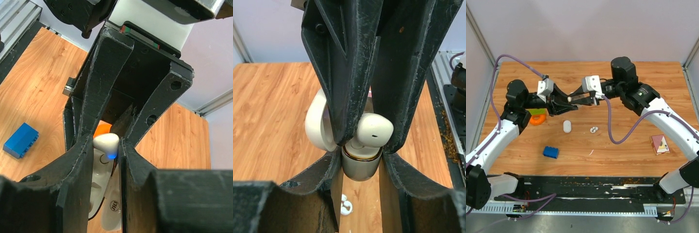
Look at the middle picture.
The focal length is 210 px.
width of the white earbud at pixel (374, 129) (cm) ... 1.5
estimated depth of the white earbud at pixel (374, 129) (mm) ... 90
